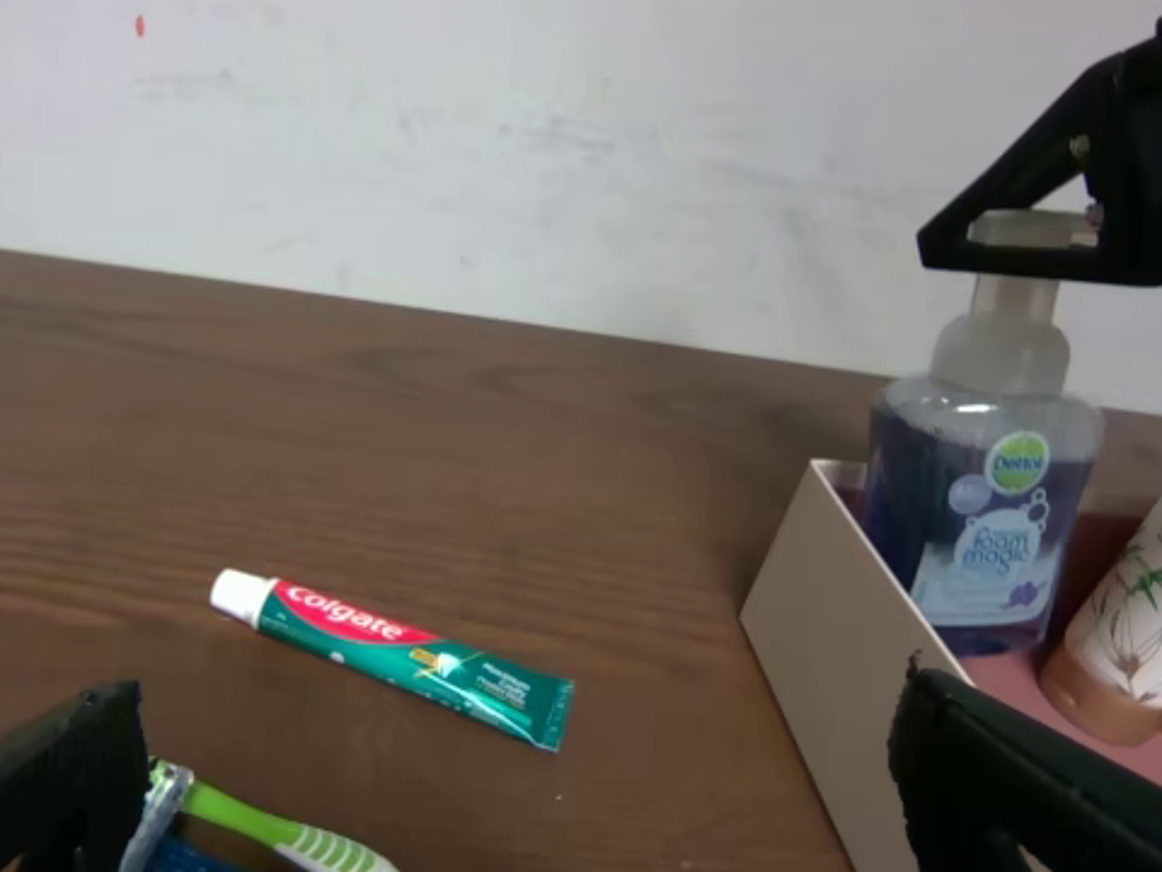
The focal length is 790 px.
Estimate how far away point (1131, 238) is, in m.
0.21
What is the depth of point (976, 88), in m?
0.54
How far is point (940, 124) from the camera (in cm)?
54.9
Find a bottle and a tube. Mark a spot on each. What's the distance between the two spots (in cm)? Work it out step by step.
Bottle: pixel (986, 444), depth ≈ 27.8 cm
Tube: pixel (512, 698), depth ≈ 29.7 cm
Difference in the image plane ≈ 19.4 cm
Depth difference = 29.7 - 27.8 = 1.9 cm
Straight-line distance = √(difference in the image plane² + depth difference²) = √(19.4² + 1.9²) = 19.5 cm
